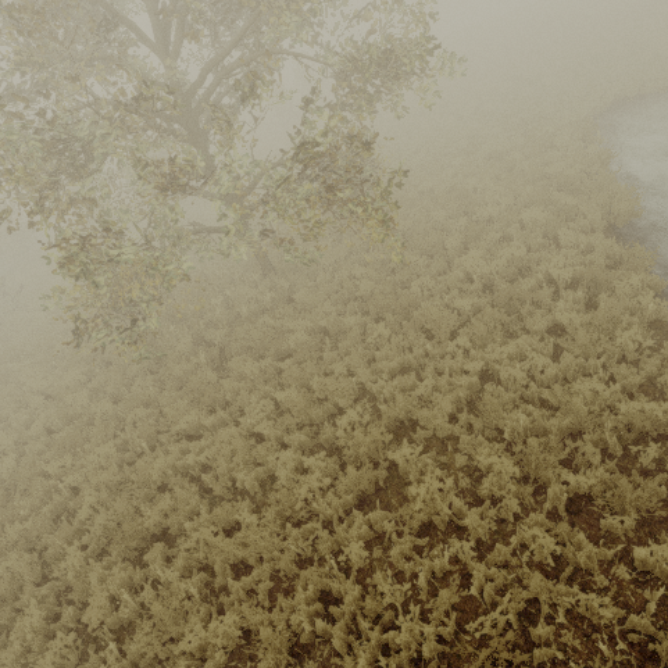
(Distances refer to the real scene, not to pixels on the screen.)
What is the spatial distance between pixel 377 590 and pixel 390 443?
7.54 ft

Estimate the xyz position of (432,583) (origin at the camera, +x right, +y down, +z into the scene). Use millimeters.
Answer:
(1264, 3163, 5847)

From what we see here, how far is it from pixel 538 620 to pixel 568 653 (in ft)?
1.27

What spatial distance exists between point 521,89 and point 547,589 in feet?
72.9

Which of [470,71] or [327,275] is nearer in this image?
[327,275]

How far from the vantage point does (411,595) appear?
5.83m

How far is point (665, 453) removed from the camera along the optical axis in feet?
19.9

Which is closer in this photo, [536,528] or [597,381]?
[536,528]

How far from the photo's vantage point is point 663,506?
18.4ft

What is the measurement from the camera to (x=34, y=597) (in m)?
7.52

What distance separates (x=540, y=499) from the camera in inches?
243

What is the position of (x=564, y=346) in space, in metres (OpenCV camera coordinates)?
(3.97, 0.20, 7.58)

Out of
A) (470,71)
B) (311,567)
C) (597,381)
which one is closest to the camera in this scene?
(311,567)

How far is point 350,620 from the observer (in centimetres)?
579

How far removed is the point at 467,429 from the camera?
7.42m

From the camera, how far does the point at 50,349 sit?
14.7 m

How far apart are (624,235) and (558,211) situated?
1.97 m

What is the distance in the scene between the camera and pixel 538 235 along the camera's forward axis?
35.0ft

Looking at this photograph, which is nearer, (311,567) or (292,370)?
(311,567)

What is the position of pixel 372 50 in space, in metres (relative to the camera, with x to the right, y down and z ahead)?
(0.85, -6.16, 9.26)

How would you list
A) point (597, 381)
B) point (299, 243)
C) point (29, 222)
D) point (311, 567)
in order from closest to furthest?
point (311, 567), point (597, 381), point (29, 222), point (299, 243)

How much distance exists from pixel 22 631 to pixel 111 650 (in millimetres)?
1473

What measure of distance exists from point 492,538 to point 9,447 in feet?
35.2
